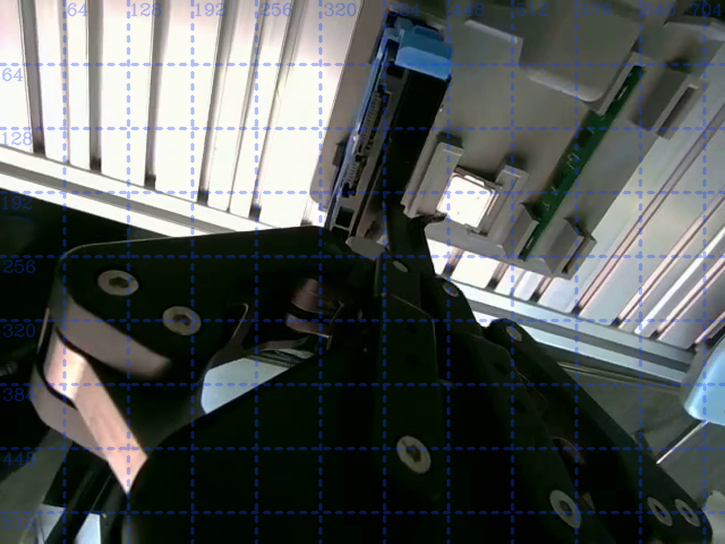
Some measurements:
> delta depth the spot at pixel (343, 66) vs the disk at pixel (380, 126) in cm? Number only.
12.9
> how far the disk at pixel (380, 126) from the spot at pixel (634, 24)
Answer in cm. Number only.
8.4
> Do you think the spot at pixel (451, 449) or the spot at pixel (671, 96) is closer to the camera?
spot at pixel (451, 449)
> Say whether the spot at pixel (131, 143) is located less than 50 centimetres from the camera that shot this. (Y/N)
Y
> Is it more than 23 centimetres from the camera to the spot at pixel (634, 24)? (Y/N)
N
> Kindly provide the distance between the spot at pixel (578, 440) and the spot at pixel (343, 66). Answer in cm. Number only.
25.2
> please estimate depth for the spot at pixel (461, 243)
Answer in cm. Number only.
33.6
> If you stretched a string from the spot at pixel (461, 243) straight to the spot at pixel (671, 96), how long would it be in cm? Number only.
15.3
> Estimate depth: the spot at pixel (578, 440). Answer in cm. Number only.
9.7
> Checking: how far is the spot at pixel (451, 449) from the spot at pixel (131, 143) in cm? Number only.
31.9
